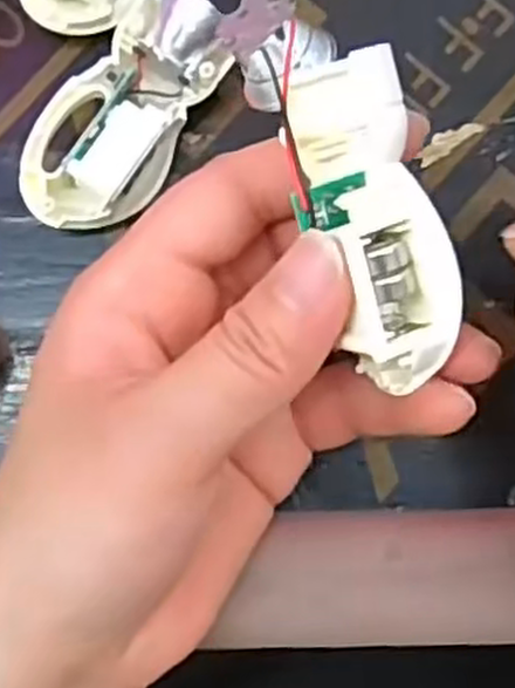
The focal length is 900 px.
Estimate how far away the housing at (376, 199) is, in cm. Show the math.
Edges: (319, 67), (420, 389)
Actual size: about 6.5 cm
Size in pixels = sqrt((420 - 319)^2 + (389 - 67)^2) = 337 px
Depth = focal length * actual size / size in pixels = 900 * 6.5 / 337 = 17.4 cm
